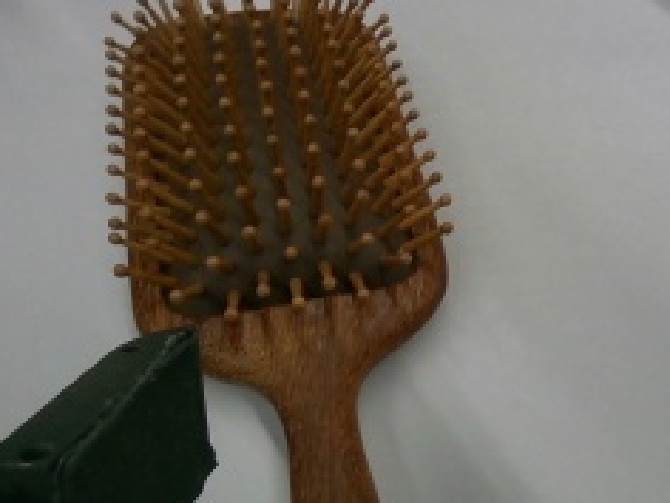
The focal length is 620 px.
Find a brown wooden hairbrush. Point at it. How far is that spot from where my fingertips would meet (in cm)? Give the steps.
Where the fingertips would meet: at (456, 350), depth ≈ 11.2 cm
Brown wooden hairbrush: at (276, 228), depth ≈ 15.9 cm
Forward = object depth - fingertip depth = 15.9 - 11.2 = 4.7 cm
Right of the fingertips ≈ -4.2 cm
Down from the fingertips ≈ -2.9 cm
Distance = sqrt(forward^2 + right^2 + down^2) = sqrt(4.7^2 + (-4.2)^2 + (-2.9)^2) = 6.9 cm
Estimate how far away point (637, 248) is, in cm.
19.1
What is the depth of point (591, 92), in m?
0.223
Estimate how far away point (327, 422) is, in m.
0.142
